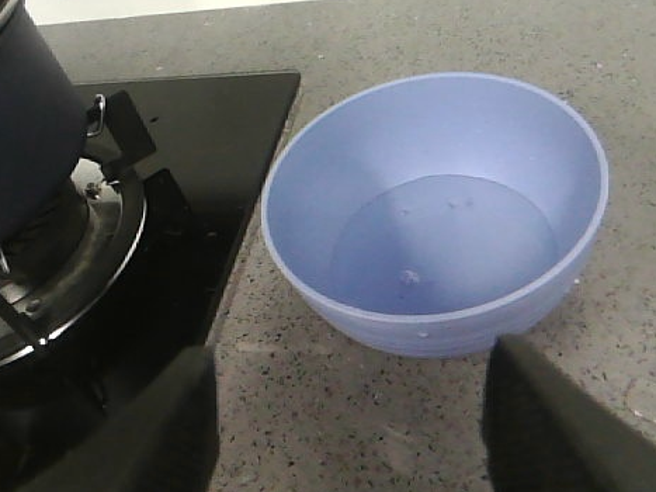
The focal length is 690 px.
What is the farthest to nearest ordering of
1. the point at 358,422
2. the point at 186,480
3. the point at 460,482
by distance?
the point at 358,422
the point at 460,482
the point at 186,480

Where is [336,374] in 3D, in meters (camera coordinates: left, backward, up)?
(-0.004, -0.326, -0.060)

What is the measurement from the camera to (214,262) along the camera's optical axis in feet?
1.271

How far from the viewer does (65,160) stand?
34.7cm

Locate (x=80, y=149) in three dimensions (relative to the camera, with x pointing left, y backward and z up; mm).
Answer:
(128, -361, 50)

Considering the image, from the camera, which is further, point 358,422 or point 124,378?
point 124,378

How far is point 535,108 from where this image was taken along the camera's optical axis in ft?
1.032

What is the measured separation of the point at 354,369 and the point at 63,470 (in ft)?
0.829

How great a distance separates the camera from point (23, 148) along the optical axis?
322 mm

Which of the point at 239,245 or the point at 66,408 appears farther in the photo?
the point at 239,245

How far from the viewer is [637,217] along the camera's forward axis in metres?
0.342

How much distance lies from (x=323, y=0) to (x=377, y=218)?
0.268m

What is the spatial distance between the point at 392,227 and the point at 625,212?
0.119 metres

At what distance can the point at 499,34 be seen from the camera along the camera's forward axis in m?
0.468

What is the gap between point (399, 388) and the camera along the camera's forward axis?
31.4 centimetres

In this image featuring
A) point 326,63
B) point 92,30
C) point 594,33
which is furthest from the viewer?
point 92,30

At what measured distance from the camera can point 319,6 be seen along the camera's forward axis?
0.549 m

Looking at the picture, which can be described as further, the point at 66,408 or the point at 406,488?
the point at 66,408

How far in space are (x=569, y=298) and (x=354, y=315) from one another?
0.123 meters

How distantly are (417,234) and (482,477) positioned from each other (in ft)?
0.401

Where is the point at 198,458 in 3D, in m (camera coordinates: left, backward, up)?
(0.019, -0.104, -0.031)

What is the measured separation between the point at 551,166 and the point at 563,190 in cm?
1.5

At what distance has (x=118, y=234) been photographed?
41.1 cm
